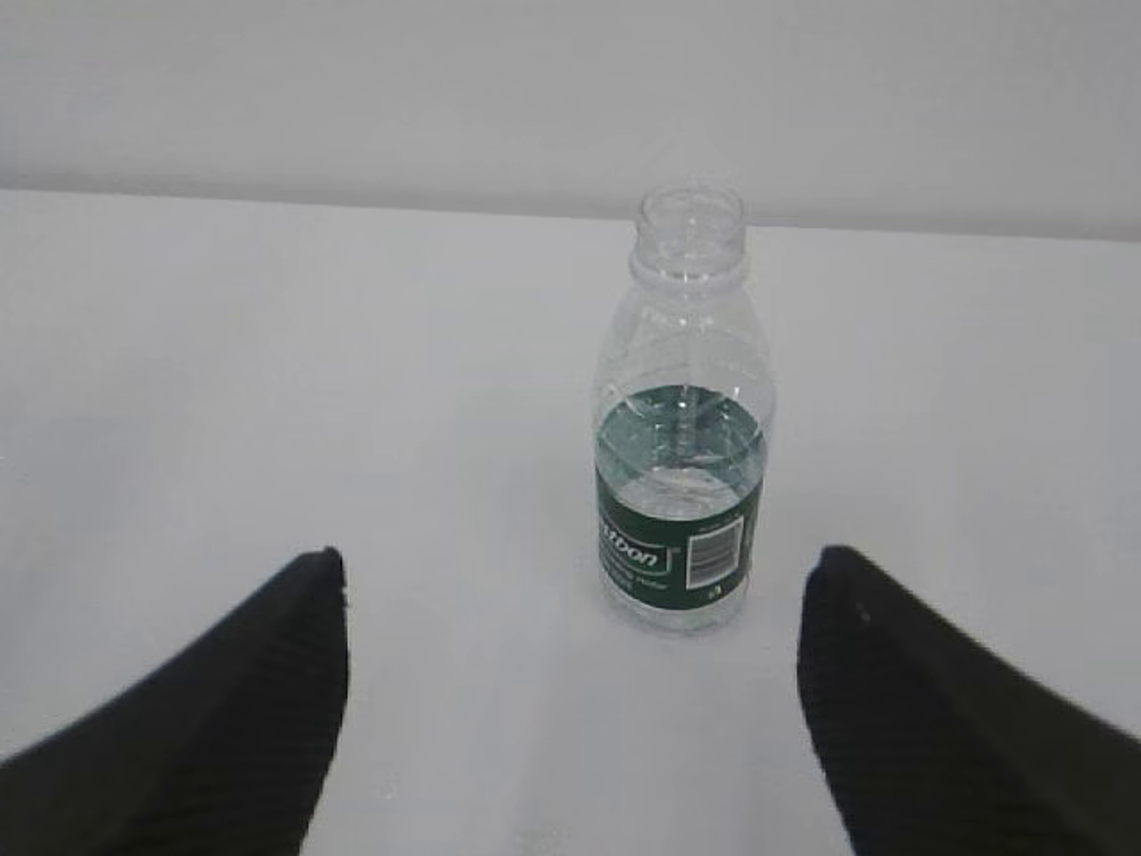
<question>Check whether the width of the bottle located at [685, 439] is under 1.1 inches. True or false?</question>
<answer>false</answer>
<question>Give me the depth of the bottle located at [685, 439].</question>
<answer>Approximately 26.3 centimetres.</answer>
